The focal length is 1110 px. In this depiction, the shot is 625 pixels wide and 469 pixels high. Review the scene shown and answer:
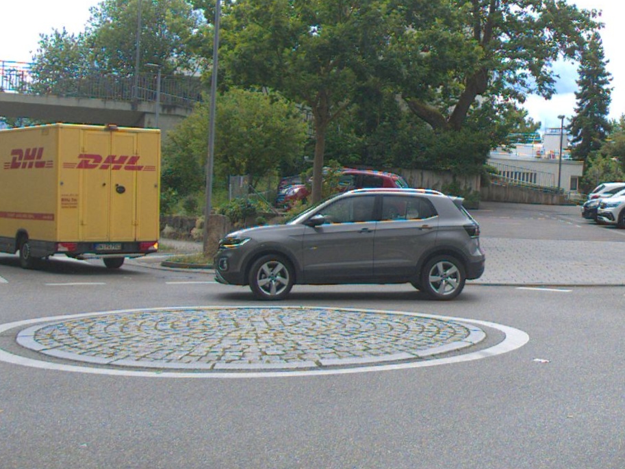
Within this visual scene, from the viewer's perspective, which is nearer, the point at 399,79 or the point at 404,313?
the point at 404,313

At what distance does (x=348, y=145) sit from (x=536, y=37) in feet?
39.5

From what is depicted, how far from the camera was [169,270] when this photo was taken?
22946mm

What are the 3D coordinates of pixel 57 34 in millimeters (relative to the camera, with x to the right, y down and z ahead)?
(-12738, -9606, 56946)

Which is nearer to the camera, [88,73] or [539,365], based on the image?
[539,365]

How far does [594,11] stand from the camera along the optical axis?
5099 cm

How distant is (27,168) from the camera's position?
22.2 m

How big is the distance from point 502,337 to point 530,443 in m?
5.04

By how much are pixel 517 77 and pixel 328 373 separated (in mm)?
41824

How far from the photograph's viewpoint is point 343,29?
25.4m

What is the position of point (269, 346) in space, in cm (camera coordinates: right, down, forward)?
(-41, 102, 1071)

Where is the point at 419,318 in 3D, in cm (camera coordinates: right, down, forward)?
(128, 96, 1312)

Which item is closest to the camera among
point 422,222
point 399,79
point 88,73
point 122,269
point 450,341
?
point 450,341

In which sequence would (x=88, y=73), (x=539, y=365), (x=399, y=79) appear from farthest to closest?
(x=88, y=73) > (x=399, y=79) > (x=539, y=365)

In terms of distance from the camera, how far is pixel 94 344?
36.2ft

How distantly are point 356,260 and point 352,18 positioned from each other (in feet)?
49.9

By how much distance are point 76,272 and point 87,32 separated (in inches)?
1553

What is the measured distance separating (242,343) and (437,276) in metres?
6.06

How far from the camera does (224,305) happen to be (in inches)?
595

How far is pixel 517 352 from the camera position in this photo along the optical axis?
10522 mm

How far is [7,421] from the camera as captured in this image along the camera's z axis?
7.58 m

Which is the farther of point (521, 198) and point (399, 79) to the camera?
point (521, 198)

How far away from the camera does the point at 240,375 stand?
9.40 metres
